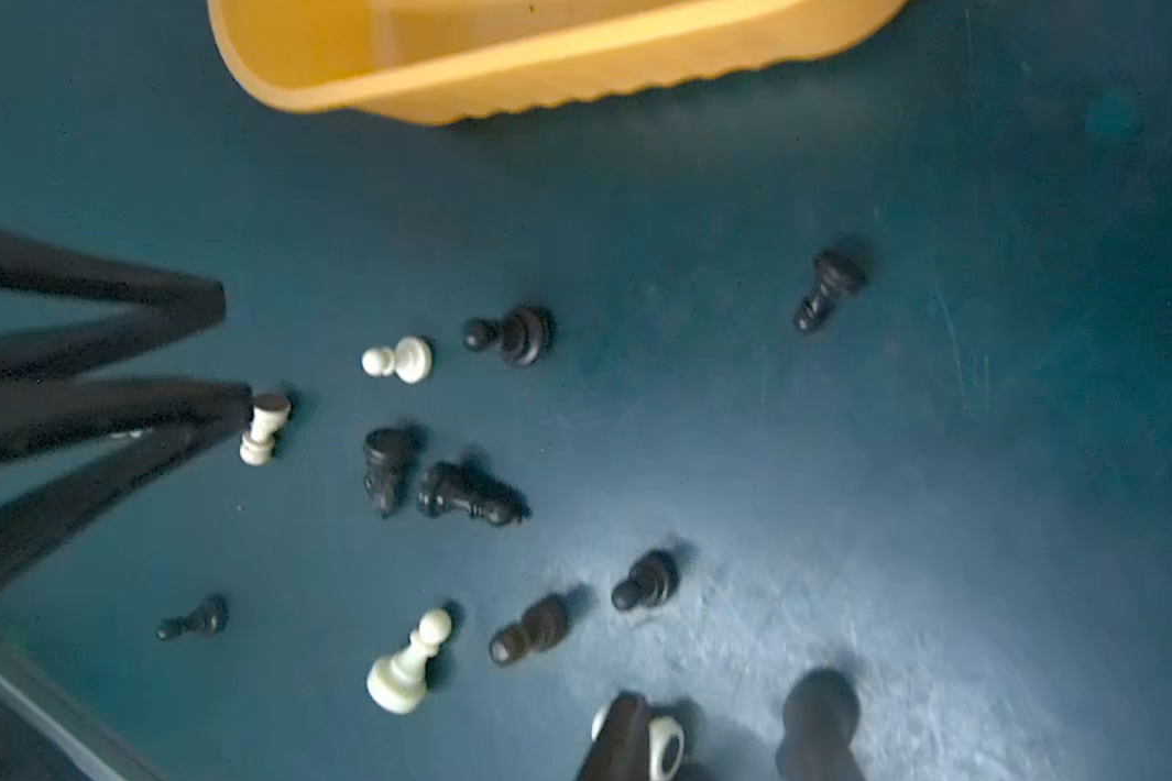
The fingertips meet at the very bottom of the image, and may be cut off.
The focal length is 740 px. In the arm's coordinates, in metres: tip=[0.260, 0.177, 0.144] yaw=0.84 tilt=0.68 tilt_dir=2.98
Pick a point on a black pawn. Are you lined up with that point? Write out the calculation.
Black pawn: pixel (544, 625)
Going straight down, the gripper lands at: (883, 547)
Gap right in the picture ≈ -0.114 m
Gap up in the picture ≈ -0.033 m
Picture right, in the arm's axes = (cos(yaw), sin(yaw)) = (cos(0.84), sin(0.84)) = (0.667, 0.745)
Picture up, in the arm's axes = (-sin(yaw), cos(yaw)) = (-0.745, 0.667)
Move = gap right × picture right + gap up × picture up = -0.114 × (0.667, 0.745) + (-0.033) × (-0.745, 0.667) = (-0.051, -0.107) m
Goal = tip + move = (0.260, 0.177) + (-0.051, -0.107) = (0.209, 0.070) m
Distance to move = √((-0.051)² + (-0.107)²) = 0.119 m
Lined up (within 0.02 m)? 0.119 ≥ 0.02, so no
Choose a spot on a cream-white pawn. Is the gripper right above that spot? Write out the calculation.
Cream-white pawn: pixel (397, 684)
Going straight down, the gripper lands at: (883, 547)
Gap right in the picture ≈ -0.175 m
Gap up in the picture ≈ -0.058 m
Picture right, in the arm's axes = (cos(yaw), sin(yaw)) = (cos(0.84), sin(0.84)) = (0.667, 0.745)
Picture up, in the arm's axes = (-sin(yaw), cos(yaw)) = (-0.745, 0.667)
Move = gap right × picture right + gap up × picture up = -0.175 × (0.667, 0.745) + (-0.058) × (-0.745, 0.667) = (-0.074, -0.169) m
Goal = tip + move = (0.260, 0.177) + (-0.074, -0.169) = (0.186, 0.008) m
Distance to move = √((-0.074)² + (-0.169)²) = 0.184 m
Lined up (within 0.02 m)? 0.184 ≥ 0.02, so no
